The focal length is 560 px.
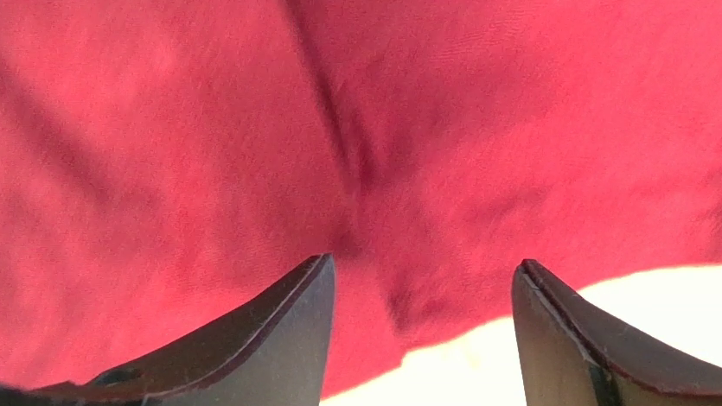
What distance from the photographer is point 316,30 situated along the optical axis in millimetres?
156

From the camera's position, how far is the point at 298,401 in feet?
0.37

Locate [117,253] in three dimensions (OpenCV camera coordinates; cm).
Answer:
(-7.2, 1.5, 17.6)

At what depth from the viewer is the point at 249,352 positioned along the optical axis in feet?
0.28

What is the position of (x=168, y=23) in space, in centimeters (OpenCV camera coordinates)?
(-4.7, -4.4, 14.2)

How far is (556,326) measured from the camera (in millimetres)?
92

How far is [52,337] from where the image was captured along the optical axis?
183 millimetres

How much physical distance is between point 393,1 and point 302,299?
0.09 metres

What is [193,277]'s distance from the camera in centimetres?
18.8

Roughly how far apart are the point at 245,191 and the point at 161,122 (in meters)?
0.03

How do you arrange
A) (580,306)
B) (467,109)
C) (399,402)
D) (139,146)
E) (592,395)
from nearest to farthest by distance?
(592,395) < (580,306) < (139,146) < (467,109) < (399,402)

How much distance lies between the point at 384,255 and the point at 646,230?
0.390 ft

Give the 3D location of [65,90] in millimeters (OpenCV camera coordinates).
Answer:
(-72, -28, 144)

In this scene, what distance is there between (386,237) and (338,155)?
0.128ft

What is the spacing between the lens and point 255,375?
8.5cm

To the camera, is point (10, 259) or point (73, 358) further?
point (73, 358)

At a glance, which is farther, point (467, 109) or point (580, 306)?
point (467, 109)

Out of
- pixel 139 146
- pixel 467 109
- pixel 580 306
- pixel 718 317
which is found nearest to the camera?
pixel 580 306

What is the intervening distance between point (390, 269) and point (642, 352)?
0.429ft

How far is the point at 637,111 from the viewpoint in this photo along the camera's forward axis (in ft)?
0.66

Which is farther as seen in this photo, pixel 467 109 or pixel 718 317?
pixel 718 317

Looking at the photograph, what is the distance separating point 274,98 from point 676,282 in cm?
25.0

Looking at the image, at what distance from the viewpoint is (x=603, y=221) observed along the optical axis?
0.22m
